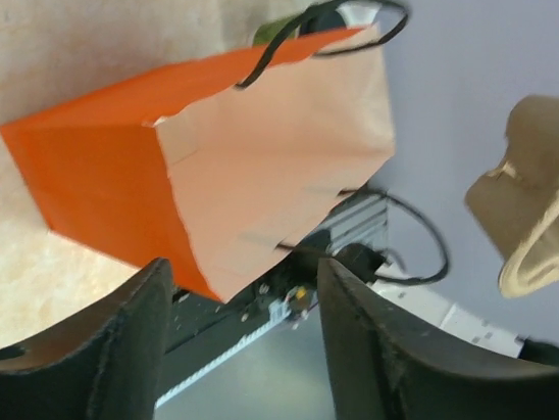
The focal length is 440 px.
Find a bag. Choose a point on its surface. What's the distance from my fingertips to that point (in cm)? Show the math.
Where the fingertips would meet: pixel (243, 265), depth ≈ 14.9 cm
Bag: pixel (190, 169), depth ≈ 50.8 cm
Ahead = object depth - fingertip depth = 50.8 - 14.9 = 35.9 cm
Right of the fingertips ≈ -6.2 cm
Down from the fingertips ≈ -6.3 cm
Distance = sqrt(ahead^2 + right^2 + down^2) = sqrt(35.9^2 + (-6.2)^2 + (-6.3)^2) = 37.0 cm
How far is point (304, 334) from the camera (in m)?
0.79
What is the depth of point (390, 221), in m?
0.95
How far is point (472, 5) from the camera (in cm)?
71.8
